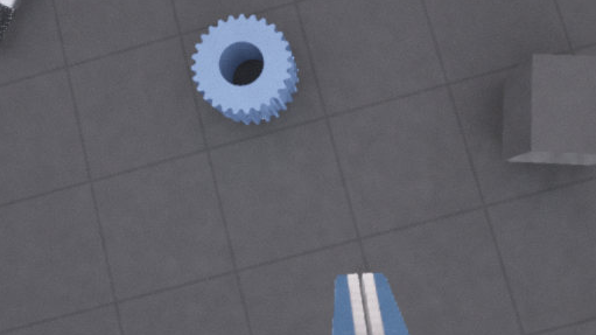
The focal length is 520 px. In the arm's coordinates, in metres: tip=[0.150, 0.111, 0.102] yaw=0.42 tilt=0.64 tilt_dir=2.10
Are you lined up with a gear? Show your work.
Gear: pixel (240, 49)
Spot straight below the gripper: (356, 255)
Gap right in the picture ≈ -0.034 m
Gap up in the picture ≈ 0.069 m
Picture right, in the arm's axes = (cos(yaw), sin(yaw)) = (cos(0.42), sin(0.42)) = (0.913, 0.408)
Picture up, in the arm's axes = (-sin(yaw), cos(yaw)) = (-0.408, 0.913)
Move = gap right × picture right + gap up × picture up = -0.034 × (0.913, 0.408) + 0.069 × (-0.408, 0.913) = (-0.059, 0.049) m
Target = tip + move = (0.150, 0.111) + (-0.059, 0.049) = (0.091, 0.160) m
Length of the move = √((-0.059)² + 0.049²) = 0.077 m
Lined up (within 0.02 m)? 0.077 ≥ 0.02, so no
